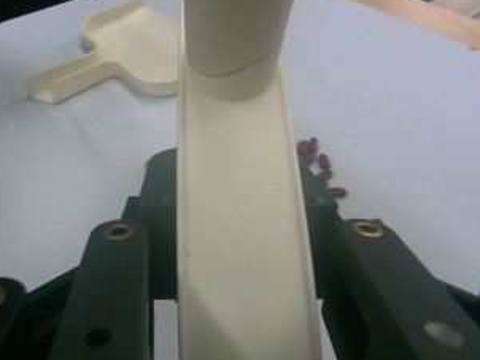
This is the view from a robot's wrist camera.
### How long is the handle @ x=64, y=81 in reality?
About 8.4cm.

